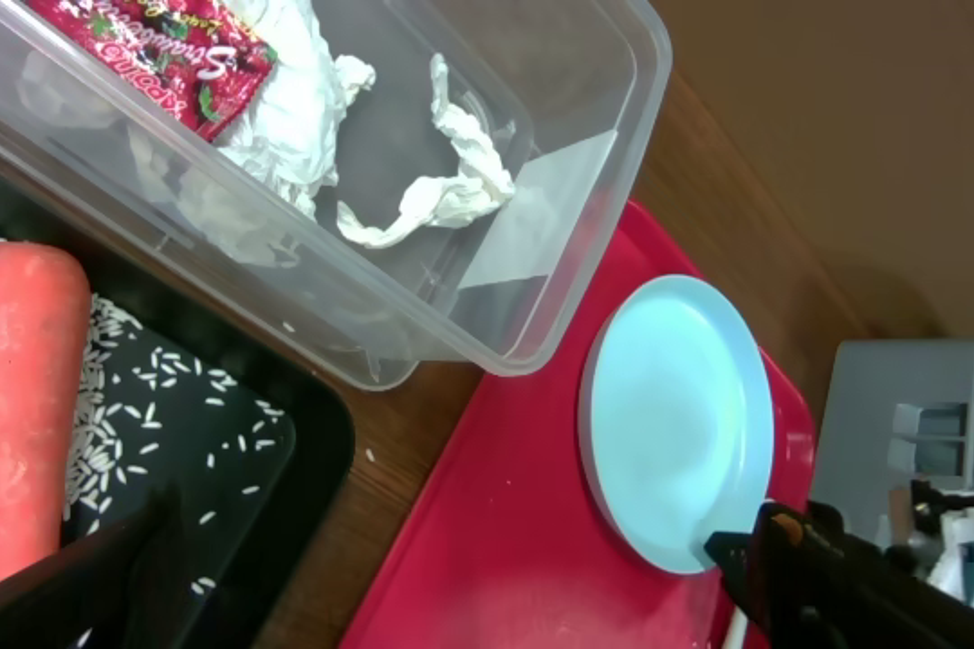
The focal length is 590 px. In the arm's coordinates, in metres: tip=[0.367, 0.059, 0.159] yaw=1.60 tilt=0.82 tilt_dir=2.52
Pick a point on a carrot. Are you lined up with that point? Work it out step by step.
Carrot: pixel (9, 415)
Going straight down, the gripper lands at: (236, 467)
Error right in the picture ≈ -0.072 m
Error up in the picture ≈ 0.019 m
Picture right, in the arm's axes = (cos(yaw), sin(yaw)) = (cos(1.60), sin(1.60)) = (-0.029, 1.000)
Picture up, in the arm's axes = (-sin(yaw), cos(yaw)) = (-1.000, -0.029)
Move = error right × picture right + error up × picture up = -0.072 × (-0.029, 1.000) + 0.019 × (-1.000, -0.029) = (-0.017, -0.073) m
Target = tip + move = (0.367, 0.059) + (-0.017, -0.073) = (0.350, -0.014) m
Distance to move = √((-0.017)² + (-0.073)²) = 0.075 m
Lined up (within 0.02 m)? 0.075 ≥ 0.02, so no
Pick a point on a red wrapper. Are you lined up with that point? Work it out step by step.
Red wrapper: pixel (165, 45)
Going straight down, the gripper lands at: (236, 467)
Error right in the picture ≈ -0.042 m
Error up in the picture ≈ 0.157 m
Picture right, in the arm's axes = (cos(yaw), sin(yaw)) = (cos(1.60), sin(1.60)) = (-0.029, 1.000)
Picture up, in the arm's axes = (-sin(yaw), cos(yaw)) = (-1.000, -0.029)
Move = error right × picture right + error up × picture up = -0.042 × (-0.029, 1.000) + 0.157 × (-1.000, -0.029) = (-0.156, -0.047) m
Target = tip + move = (0.367, 0.059) + (-0.156, -0.047) = (0.211, 0.012) m
Distance to move = √((-0.156)² + (-0.047)²) = 0.163 m
Lined up (within 0.02 m)? 0.163 ≥ 0.02, so no
